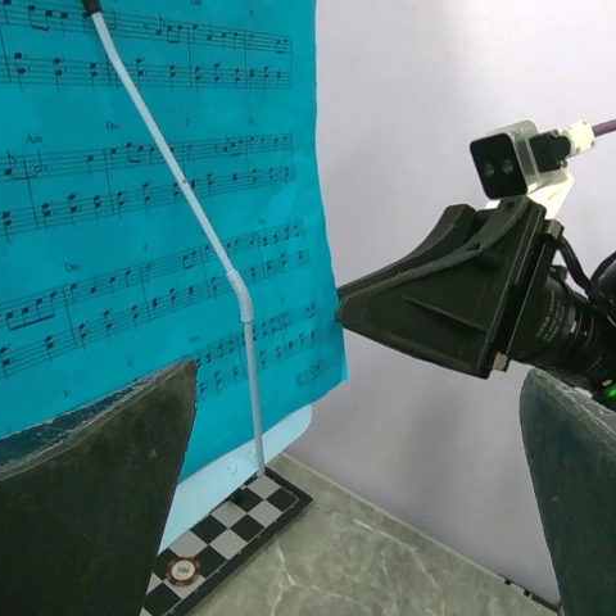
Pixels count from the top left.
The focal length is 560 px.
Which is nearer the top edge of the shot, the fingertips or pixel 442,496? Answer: The fingertips are closer to the top edge than pixel 442,496.
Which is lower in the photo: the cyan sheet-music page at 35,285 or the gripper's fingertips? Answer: The gripper's fingertips are lower in the photo.
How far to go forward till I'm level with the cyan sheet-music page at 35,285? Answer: Around 1.4 in to go.
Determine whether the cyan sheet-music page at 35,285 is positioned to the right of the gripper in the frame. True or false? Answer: False
